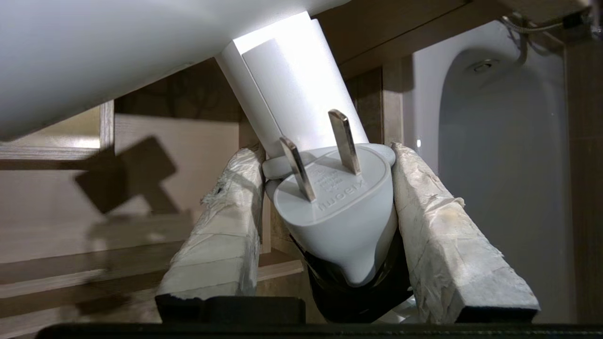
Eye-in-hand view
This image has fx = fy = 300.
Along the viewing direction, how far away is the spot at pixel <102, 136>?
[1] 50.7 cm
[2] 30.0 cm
[1]
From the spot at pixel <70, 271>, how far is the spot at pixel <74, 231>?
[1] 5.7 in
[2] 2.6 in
[1]
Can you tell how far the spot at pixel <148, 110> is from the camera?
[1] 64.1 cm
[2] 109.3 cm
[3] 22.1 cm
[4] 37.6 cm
[1]
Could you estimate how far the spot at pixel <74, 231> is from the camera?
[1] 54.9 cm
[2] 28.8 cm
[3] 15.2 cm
[1]
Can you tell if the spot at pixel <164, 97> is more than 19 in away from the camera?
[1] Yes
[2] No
[1]
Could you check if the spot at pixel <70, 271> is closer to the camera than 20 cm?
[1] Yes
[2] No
[2]
